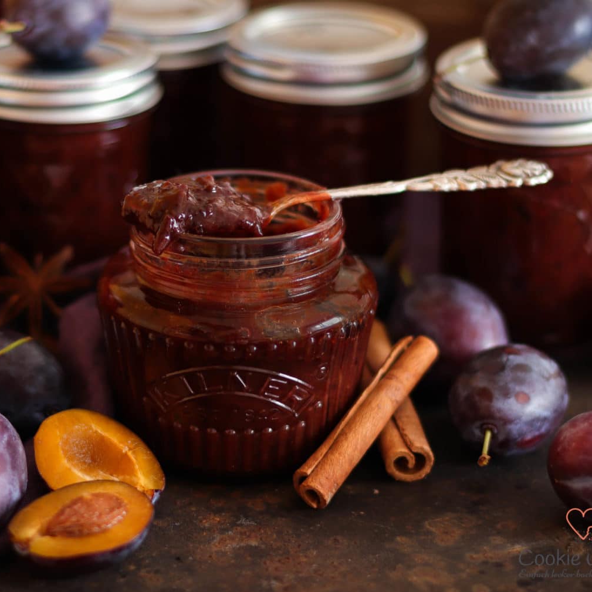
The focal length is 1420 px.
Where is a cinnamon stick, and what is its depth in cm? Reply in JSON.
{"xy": [364, 420], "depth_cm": 45.2}
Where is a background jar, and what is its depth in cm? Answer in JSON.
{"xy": [550, 218], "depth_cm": 50.3}
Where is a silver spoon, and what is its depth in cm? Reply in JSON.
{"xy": [433, 183], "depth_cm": 46.2}
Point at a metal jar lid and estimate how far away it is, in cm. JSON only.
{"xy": [542, 112], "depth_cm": 48.5}
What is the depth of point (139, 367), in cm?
44.3
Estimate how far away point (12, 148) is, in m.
0.51
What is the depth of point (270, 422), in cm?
44.1
